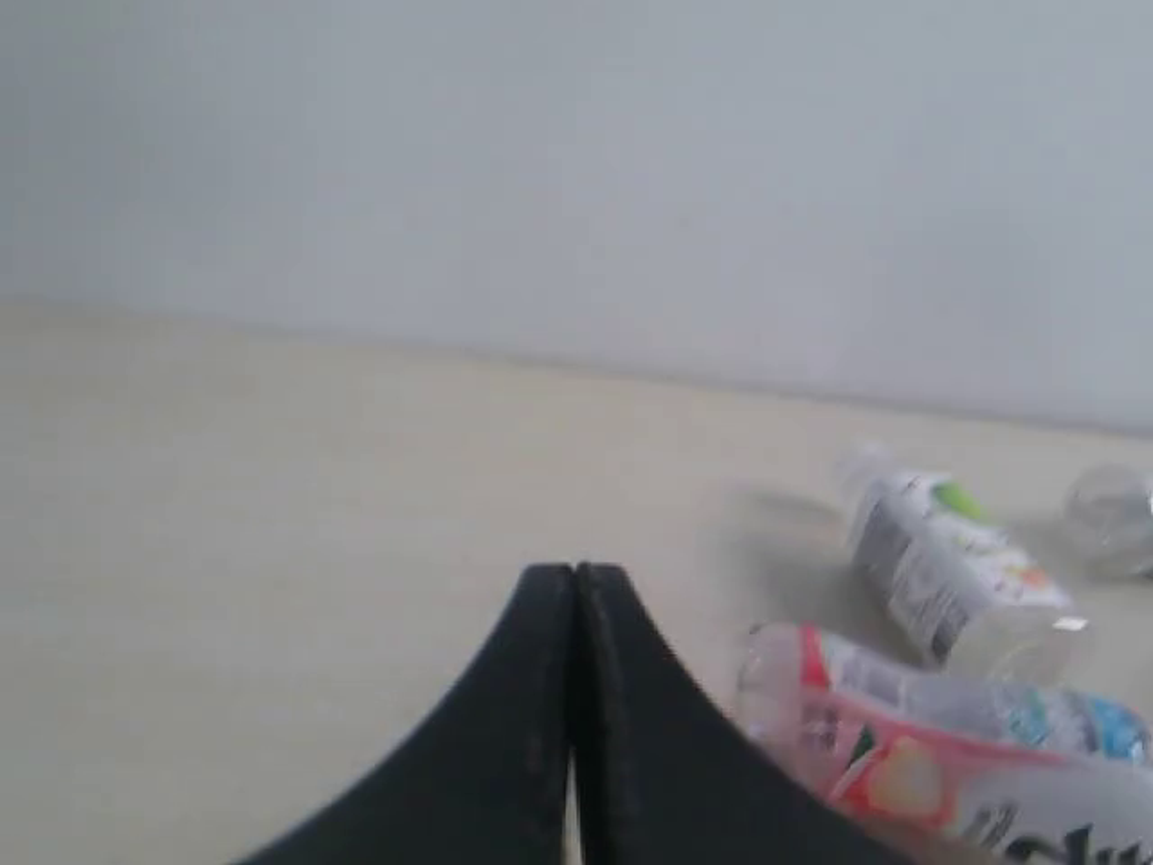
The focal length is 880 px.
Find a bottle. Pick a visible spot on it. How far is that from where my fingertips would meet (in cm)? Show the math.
Where the fingertips would meet: at (585, 628), depth ≈ 12.0 cm
Bottle: at (970, 599), depth ≈ 41.5 cm
Forward = object depth − fingertip depth = 41.5 − 12.0 = 29.5 cm
Right of the fingertips ≈ 18.2 cm
Down from the fingertips ≈ 6.4 cm
Total distance = √(forward² + right² + down²) = √(29.5² + 18.2² + 6.4²) = 35.2 cm
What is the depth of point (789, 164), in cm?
66.6
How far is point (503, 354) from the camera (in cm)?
72.2
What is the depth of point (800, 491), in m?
0.596
